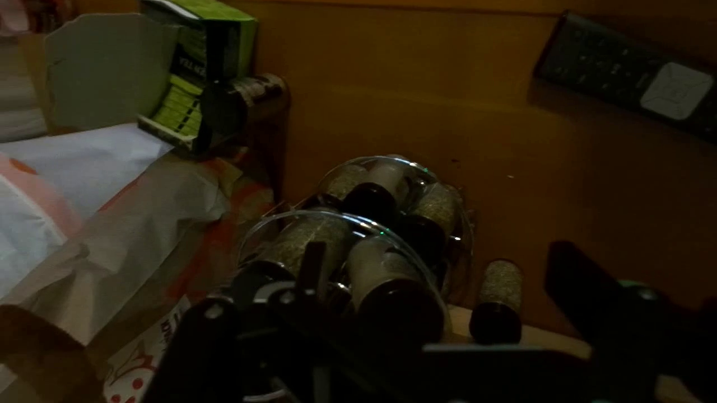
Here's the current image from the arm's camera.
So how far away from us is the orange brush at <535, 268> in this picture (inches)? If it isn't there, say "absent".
absent

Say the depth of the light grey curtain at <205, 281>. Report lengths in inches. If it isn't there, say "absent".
absent

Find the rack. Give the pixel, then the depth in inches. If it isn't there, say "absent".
<367, 224>, 11.5 inches

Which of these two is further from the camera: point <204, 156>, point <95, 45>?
point <204, 156>

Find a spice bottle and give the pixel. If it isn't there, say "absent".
<498, 297>

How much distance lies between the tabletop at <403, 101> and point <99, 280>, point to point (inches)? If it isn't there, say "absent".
11.5

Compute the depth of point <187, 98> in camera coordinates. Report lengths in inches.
16.8

